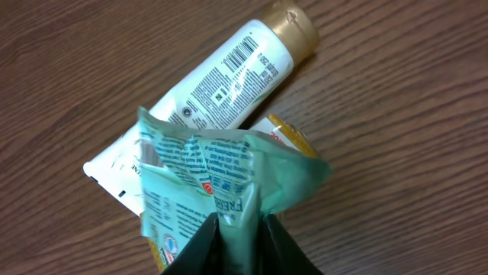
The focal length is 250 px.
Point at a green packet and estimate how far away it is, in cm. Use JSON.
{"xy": [231, 173], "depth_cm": 8.3}
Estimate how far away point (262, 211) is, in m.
0.084
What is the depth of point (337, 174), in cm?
19.9
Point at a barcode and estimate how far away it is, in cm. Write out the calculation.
Position in the image: (245, 49)
Endpoints: (227, 67), (252, 40)
Apparent span = √((252 - 227)² + (67 - 40)²) = 37 px
Real span ≈ 2.5 cm
Distance = focal length · real span / apparent span = 250 · 2.5 / 37 = 16.9 cm
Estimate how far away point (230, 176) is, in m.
0.083
